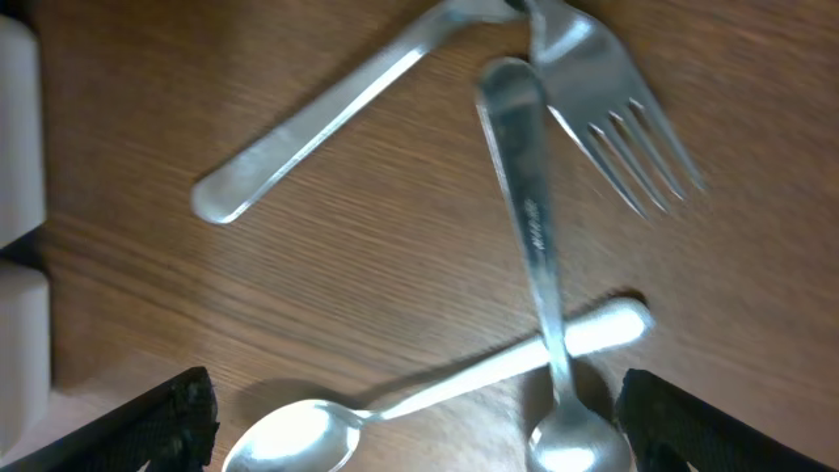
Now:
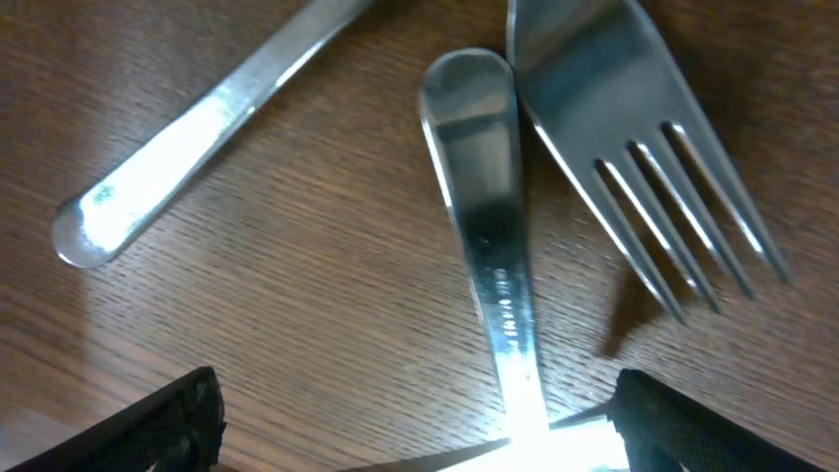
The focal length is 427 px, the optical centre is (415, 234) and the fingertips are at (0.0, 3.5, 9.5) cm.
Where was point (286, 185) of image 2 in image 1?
[377, 153]
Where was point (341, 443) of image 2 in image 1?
[407, 352]
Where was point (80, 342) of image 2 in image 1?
[198, 288]
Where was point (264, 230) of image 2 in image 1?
[358, 186]
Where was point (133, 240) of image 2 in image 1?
[254, 201]
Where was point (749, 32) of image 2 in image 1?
[675, 47]
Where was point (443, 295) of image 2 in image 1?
[489, 227]
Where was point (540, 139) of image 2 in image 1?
[551, 113]
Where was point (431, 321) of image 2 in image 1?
[480, 248]
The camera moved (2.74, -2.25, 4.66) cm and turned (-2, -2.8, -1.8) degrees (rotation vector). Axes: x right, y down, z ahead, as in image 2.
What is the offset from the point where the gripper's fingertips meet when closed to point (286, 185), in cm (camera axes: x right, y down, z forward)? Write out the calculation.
In image 1: (377, 153)
Lens distortion: small
With the camera's turn undone = (377, 153) rotated by (2, 2.8, 1.8) degrees = (401, 137)
Disparity in x = 401 - 286 = 115 px
Pixels from centre = 401 - 415 = -14 px
Depth = (focal length * move right - pixels from centre * move ahead) / disparity = (427 * 2.74 - (-14) * 4.66) / 115 = (1169.98 - (-65.24)) / 115 = 1235.22 / 115 = 10.7 cm
Right of the camera = (x - centre x) * depth / focal length = (286 - 415) * 10.7 / 427 = -3.2 cm
Down from the camera = (y - centre y) * depth / focal length = (185 - 234) * 10.7 / 427 = -1.2 cm
From the fingertips = (right, down, depth) - fingertips = (-3.2, -1.2, 10.7) - (0.0, 3.5, 9.5) = (-3.2, -4.7, 1.2) cm
Is that point where the fingertips would close? no
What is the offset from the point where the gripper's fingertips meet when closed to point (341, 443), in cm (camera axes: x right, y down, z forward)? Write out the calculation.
In image 1: (407, 352)
Lens distortion: small
With the camera's turn undone = (407, 352) rotated by (2, 2.8, 1.8) degrees = (424, 336)
Disparity in y = 336 - 443 = -107 px
Pixels from centre = 336 - 234 = 102 px
Depth = (focal length * move down - pixels from centre * move ahead) / disparity = (427 * (-2.25) - 102 * 4.66) / (-107) = (-960.75 - 475.32) / (-107) = -1436.07 / (-107) = 13.4 cm
Right of the camera = (x - centre x) * depth / focal length = (341 - 415) * 13.4 / 427 = -2.3 cm
Down from the camera = (y - centre y) * depth / focal length = (443 - 234) * 13.4 / 427 = 6.6 cm
From the fingertips = (right, down, depth) - fingertips = (-2.3, 6.6, 13.4) - (0.0, 3.5, 9.5) = (-2.3, 3.1, 3.9) cm
Is that point where the fingertips would close? no
